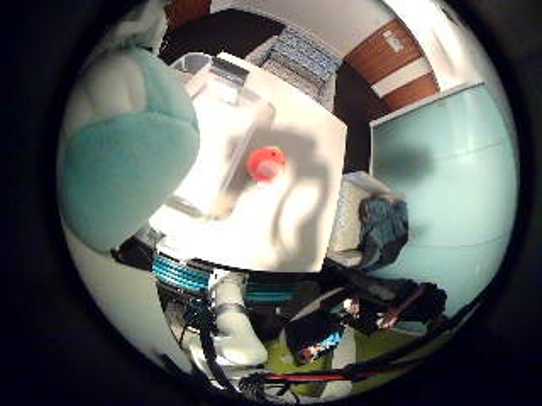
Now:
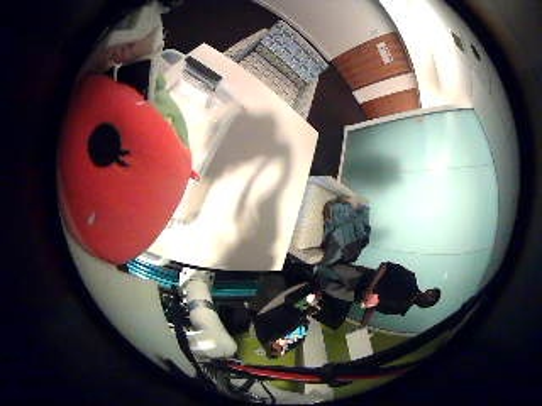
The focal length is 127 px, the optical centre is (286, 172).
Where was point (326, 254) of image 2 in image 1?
[364, 256]
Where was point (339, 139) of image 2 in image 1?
[366, 136]
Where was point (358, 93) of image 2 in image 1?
[376, 87]
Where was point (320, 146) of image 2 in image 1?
[349, 145]
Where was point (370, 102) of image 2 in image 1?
[389, 94]
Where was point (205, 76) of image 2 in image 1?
[233, 73]
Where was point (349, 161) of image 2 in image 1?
[379, 157]
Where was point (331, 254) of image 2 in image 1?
[369, 255]
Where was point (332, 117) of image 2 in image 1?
[357, 114]
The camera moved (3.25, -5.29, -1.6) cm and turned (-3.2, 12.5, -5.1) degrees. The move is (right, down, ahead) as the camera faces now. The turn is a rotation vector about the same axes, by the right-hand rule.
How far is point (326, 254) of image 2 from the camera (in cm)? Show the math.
Match in image 1: (364, 256)
Lens distortion: too large to triangulate
Estimated depth ≈ 103.7 cm
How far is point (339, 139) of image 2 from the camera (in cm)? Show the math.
Match in image 1: (366, 136)
Lens distortion: too large to triangulate
Estimated depth ≈ 260.8 cm
